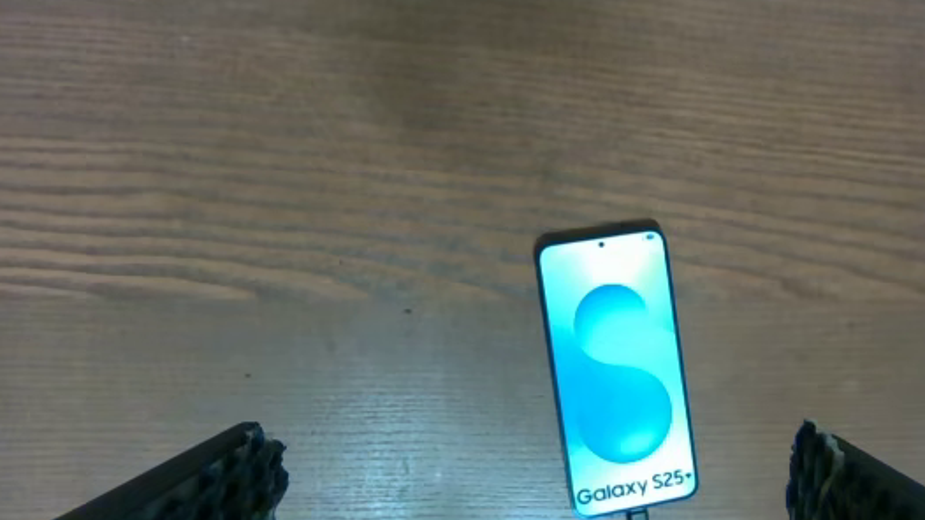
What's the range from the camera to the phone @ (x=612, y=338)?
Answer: 31.9 cm.
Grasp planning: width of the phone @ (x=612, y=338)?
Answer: About 7.4 cm across.
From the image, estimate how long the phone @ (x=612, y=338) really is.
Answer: It's about 15.9 cm long.
